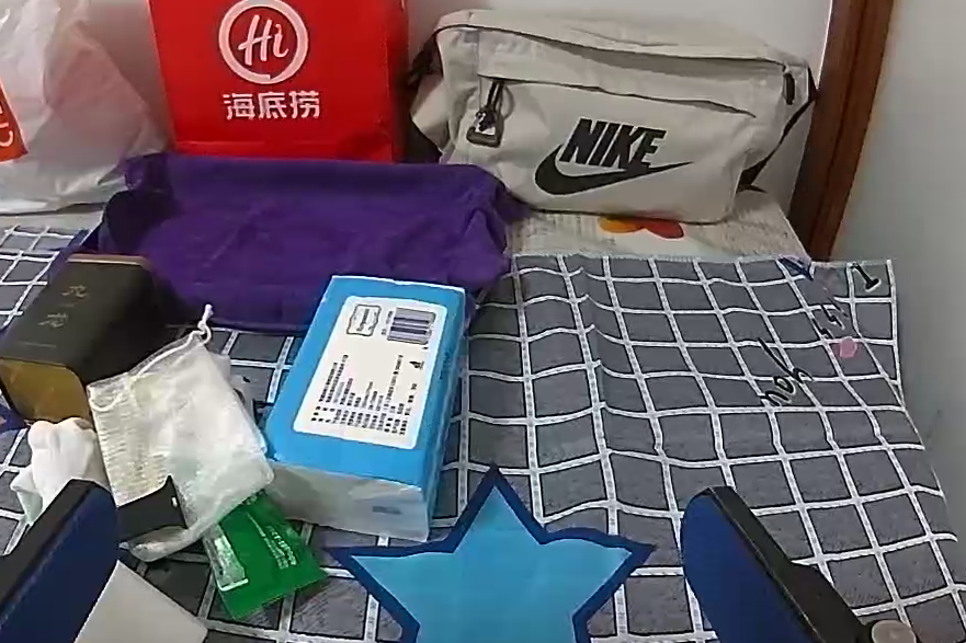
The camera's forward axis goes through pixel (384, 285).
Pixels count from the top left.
- Estimate where the blue tissue pack is relative to the camera in 3D, returning x, y, z in cm with axes x right, y down, z forward.
= (-1.7, 5.6, 35.5)
- Give me the signed offset of the blue star from the camera along each of the axes x right, y down, z forward, in cm.
= (4.5, 15.3, 31.3)
- Tell me the coordinates of the green sachet in the camera's frame of reference, where the axes are x right, y down, z forward, in cm.
= (-6.9, 12.7, 31.2)
- camera frame is x right, y down, z forward. where is the white sock, in cm?
= (-18.4, 8.4, 32.4)
